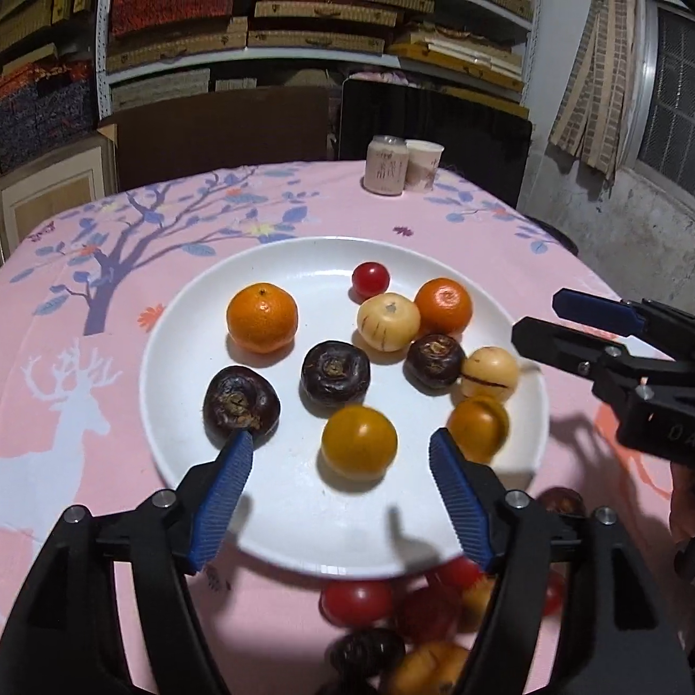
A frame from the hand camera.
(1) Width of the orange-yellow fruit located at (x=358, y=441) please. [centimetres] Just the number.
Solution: 3.7
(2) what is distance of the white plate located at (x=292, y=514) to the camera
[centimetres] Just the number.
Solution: 14.8
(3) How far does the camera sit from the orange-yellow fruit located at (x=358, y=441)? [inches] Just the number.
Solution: 5.7
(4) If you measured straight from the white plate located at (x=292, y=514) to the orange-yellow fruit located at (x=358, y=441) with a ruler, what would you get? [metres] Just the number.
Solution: 0.051
